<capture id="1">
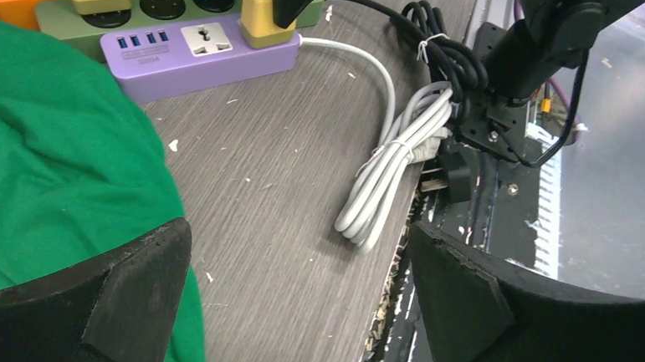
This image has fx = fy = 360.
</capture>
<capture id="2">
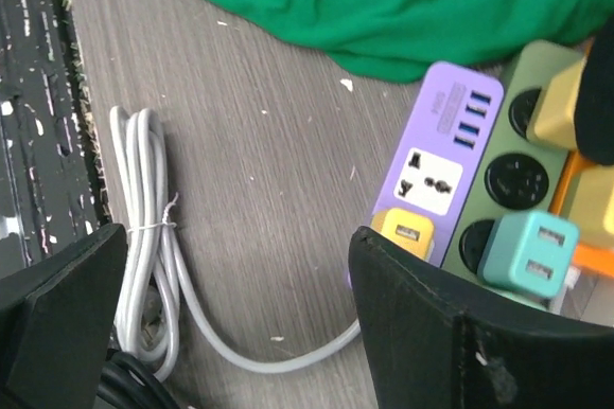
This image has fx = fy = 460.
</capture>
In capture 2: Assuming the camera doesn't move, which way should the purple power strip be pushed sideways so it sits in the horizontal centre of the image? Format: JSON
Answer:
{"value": "left"}
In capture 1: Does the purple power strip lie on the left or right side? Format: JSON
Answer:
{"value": "left"}
